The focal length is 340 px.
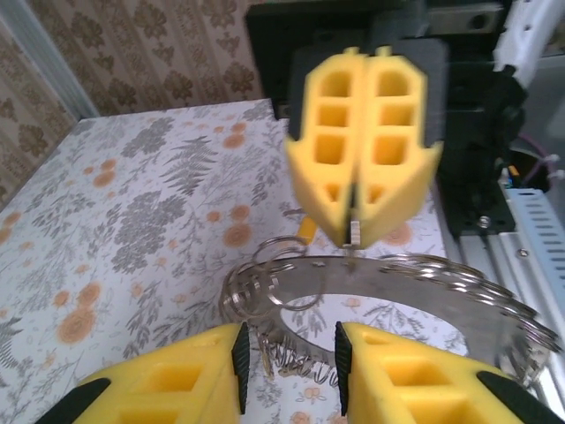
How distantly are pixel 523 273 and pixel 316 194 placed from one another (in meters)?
0.350

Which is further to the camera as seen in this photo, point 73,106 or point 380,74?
point 73,106

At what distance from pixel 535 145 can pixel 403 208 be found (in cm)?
45.8

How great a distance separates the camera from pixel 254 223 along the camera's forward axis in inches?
18.49

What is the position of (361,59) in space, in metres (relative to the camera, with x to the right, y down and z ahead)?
(0.026, -0.053, 0.118)

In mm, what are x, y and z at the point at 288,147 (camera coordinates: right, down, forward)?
(1, -22, 116)

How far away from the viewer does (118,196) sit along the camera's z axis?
0.563 m

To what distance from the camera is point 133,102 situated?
2.634 ft

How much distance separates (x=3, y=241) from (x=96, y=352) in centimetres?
30.2

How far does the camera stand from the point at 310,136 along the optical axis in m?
0.115

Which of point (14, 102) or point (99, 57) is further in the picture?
point (99, 57)

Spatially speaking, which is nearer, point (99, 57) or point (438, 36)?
point (438, 36)

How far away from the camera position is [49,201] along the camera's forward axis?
0.588 metres

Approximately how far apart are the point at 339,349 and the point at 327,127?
0.226 ft

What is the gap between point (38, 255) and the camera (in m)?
0.503

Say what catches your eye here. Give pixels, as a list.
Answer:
- keyring (406, 286)

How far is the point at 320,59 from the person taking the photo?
12.3 centimetres

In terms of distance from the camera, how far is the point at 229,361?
0.073 meters
